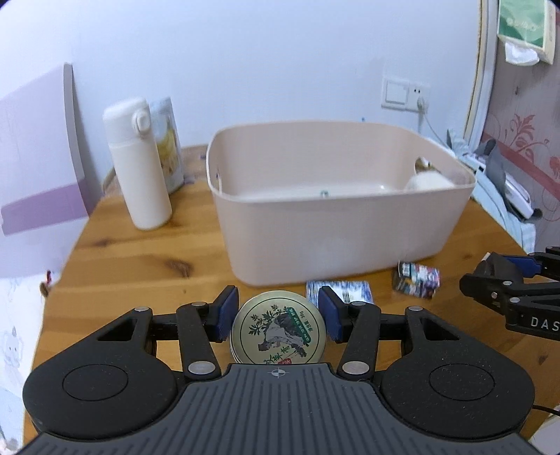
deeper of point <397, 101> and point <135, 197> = point <397, 101>
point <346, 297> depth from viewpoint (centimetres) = 23.6
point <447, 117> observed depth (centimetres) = 67.3
